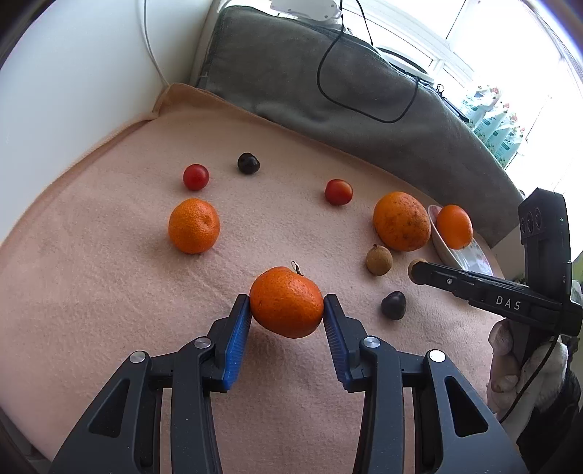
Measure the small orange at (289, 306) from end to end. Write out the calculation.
Physical size ≈ 3.9 cm
Edges: (260, 275), (313, 331)
Size in pixels = sqrt((313 - 260)^2 + (331 - 275)^2) = 77 px
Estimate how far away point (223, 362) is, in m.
0.067
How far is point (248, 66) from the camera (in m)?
0.272
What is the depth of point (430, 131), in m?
0.288
